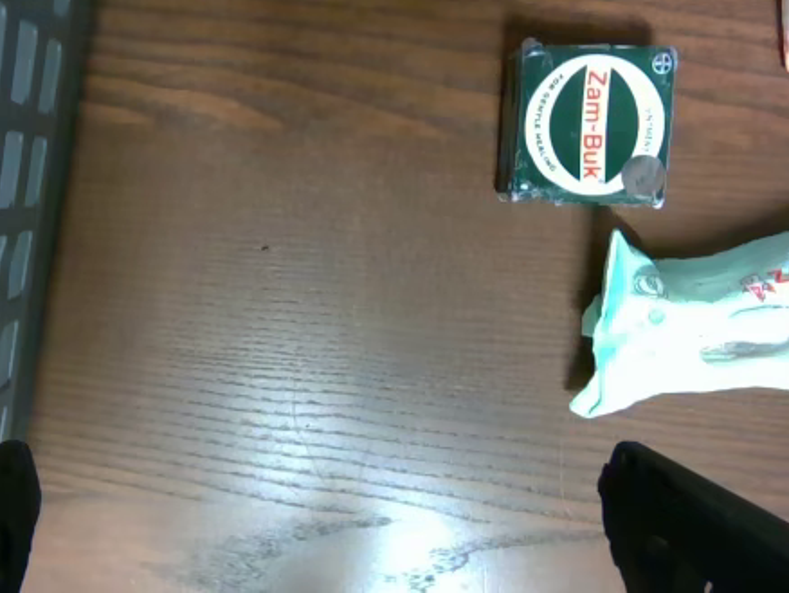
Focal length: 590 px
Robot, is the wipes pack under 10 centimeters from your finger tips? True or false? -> False
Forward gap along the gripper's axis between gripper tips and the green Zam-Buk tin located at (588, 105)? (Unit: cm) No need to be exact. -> About 17 centimeters
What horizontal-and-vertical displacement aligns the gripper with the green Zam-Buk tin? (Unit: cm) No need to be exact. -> 11 centimeters right, 3 centimeters up
